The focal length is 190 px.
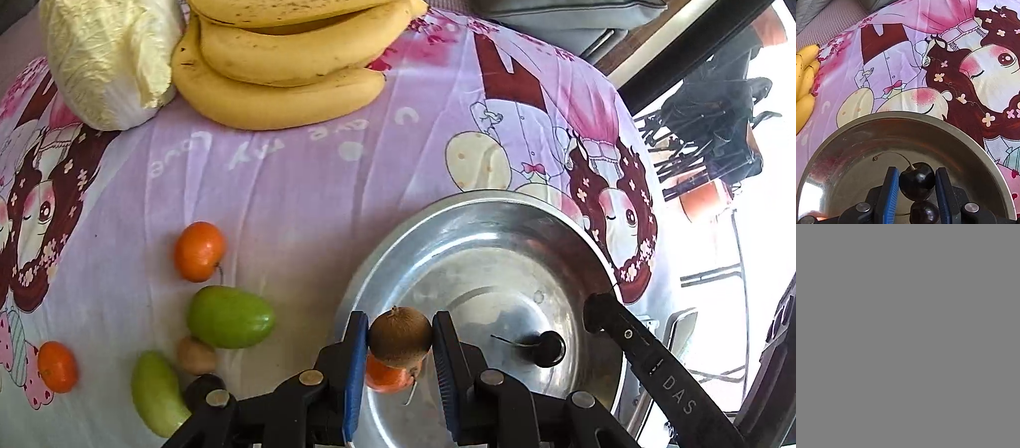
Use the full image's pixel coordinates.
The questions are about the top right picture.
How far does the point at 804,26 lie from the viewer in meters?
0.446

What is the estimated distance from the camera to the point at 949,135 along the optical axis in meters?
0.150

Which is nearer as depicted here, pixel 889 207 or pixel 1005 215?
pixel 889 207

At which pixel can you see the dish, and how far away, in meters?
(827, 152), 0.194 meters

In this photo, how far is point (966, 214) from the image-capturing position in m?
0.069

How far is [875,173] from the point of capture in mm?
192

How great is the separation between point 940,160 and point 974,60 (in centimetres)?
12.2

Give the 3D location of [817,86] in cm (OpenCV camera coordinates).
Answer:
(-16.2, -4.8, 30.3)

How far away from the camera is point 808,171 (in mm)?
187

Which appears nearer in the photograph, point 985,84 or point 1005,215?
point 1005,215

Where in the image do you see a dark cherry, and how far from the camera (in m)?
(916,182), 0.116 m

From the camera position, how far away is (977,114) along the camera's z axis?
0.176m

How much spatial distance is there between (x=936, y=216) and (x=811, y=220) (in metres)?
0.110

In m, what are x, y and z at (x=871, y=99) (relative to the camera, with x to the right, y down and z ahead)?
(-0.046, -0.016, 0.232)

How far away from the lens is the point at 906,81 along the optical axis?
0.226m

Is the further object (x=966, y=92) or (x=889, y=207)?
(x=966, y=92)

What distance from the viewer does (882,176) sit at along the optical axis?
0.187 m

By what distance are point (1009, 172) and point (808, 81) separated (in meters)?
0.322

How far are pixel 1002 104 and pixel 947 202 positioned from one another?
13.0 centimetres
